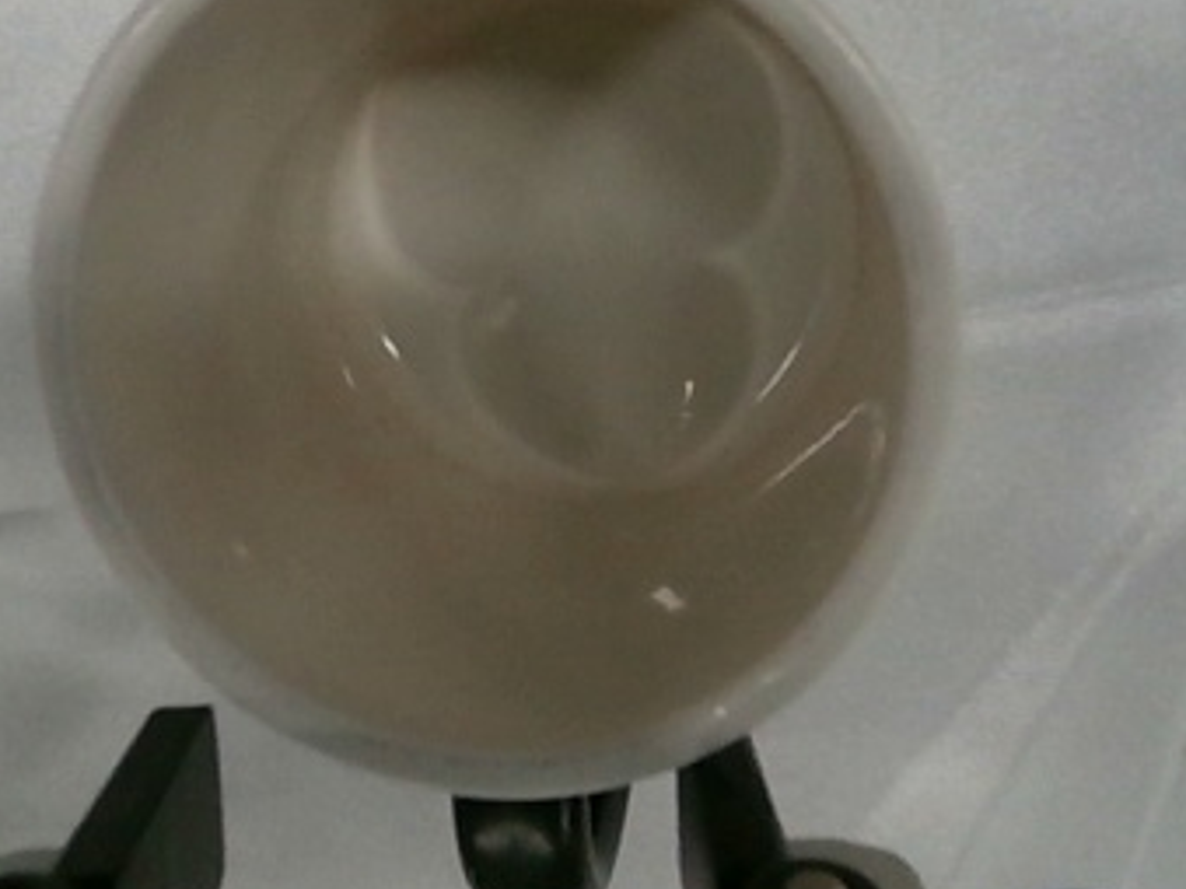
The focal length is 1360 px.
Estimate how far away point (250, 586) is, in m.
0.15
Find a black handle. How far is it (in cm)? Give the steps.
Pixel: (537, 841)
Edge pixels: (462, 859), (616, 849)
Apparent size = √((616 − 462)² + (859 − 849)²) = 154 px
Physical size ≈ 1.8 cm
Distance from the camera = focal length × physical size / apparent size = 1360 × 1.8 / 154 = 15.9 cm
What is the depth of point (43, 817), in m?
0.25
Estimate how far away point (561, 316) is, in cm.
20.6
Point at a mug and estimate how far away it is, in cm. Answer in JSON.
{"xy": [498, 316], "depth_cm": 20.7}
